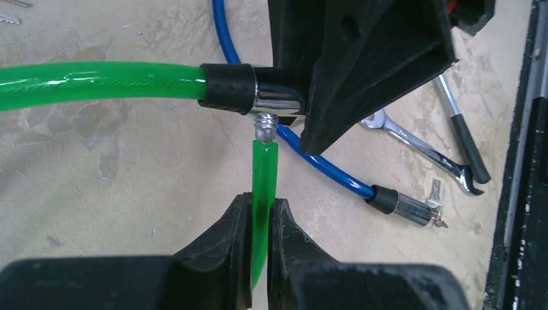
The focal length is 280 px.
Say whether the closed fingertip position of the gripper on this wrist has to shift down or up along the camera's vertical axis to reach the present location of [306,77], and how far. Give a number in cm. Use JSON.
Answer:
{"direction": "up", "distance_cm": 6.1}

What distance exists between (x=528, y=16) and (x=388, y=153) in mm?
383

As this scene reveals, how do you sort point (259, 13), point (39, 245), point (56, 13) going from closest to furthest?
point (39, 245) → point (56, 13) → point (259, 13)

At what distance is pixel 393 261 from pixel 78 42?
34.1 cm

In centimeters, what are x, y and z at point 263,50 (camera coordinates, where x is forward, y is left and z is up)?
(28.1, 1.5, 10.9)

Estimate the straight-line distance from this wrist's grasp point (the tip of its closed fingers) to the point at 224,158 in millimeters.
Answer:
104

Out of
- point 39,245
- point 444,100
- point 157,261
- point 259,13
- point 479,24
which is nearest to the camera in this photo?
point 157,261

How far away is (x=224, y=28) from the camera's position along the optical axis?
263mm

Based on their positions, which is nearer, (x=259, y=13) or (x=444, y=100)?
(x=259, y=13)

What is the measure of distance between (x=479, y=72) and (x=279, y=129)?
1.010 feet

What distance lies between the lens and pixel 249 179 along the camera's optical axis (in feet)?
0.798

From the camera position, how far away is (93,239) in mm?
199

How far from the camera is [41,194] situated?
0.647 ft

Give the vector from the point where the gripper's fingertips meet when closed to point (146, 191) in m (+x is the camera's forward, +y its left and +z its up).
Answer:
(0.069, 0.096, -0.003)

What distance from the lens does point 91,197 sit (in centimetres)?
20.5

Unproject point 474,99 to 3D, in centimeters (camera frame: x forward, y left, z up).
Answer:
(35.2, -25.2, 7.4)

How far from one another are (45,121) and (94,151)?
41mm

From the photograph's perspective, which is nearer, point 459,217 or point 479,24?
point 479,24

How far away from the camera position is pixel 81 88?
9.0 cm

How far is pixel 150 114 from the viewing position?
0.233 m

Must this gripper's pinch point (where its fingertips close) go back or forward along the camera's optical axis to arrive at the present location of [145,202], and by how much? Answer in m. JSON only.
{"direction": "forward", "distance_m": 0.067}

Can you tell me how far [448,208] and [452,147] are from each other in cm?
7.3

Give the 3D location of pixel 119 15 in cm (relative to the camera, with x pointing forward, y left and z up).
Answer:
(24.7, 14.3, 12.7)

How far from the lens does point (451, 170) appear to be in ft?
1.004

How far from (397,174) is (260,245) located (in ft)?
0.697

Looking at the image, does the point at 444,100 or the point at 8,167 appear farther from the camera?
the point at 444,100

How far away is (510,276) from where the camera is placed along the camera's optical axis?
0.298 metres
